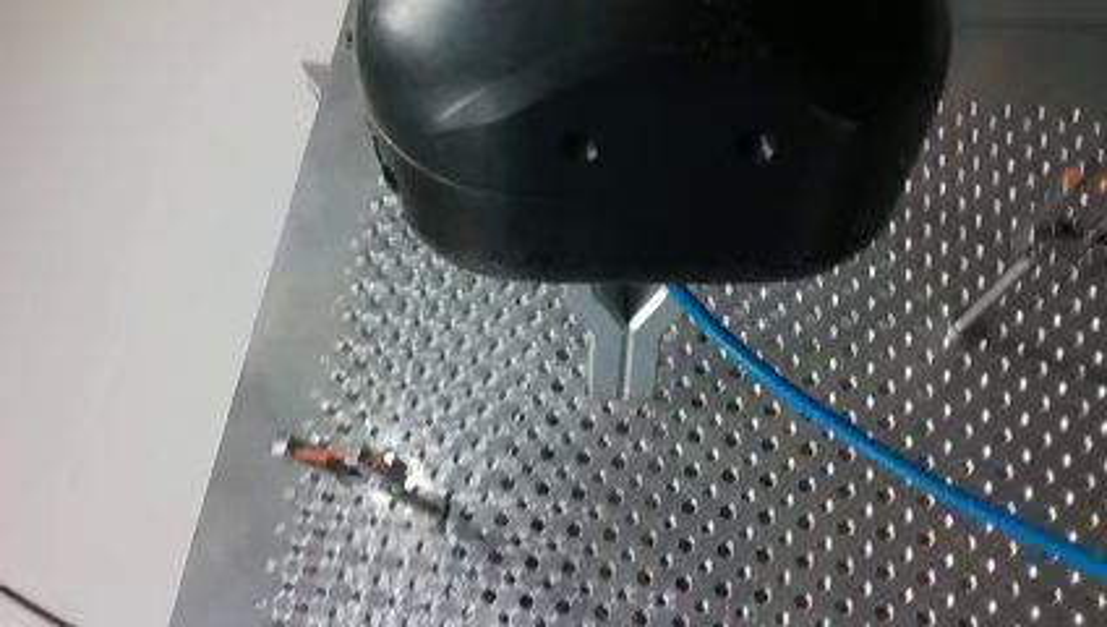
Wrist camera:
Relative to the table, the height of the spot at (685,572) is 0.000 metres.
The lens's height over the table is 0.434 metres.
